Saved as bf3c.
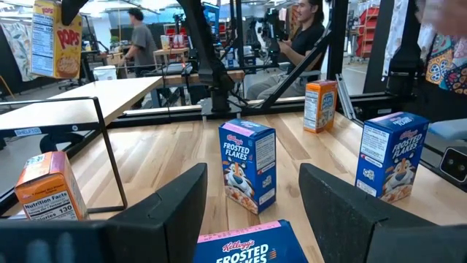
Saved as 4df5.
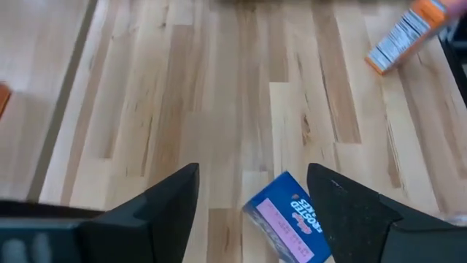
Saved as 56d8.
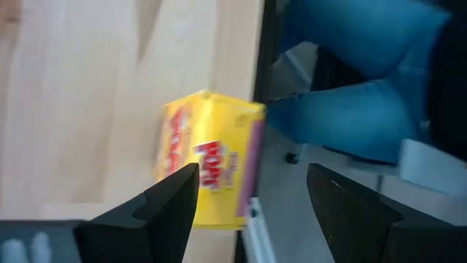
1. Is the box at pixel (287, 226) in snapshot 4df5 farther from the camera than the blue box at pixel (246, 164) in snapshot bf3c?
no
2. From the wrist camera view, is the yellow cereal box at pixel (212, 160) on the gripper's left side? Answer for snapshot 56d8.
yes
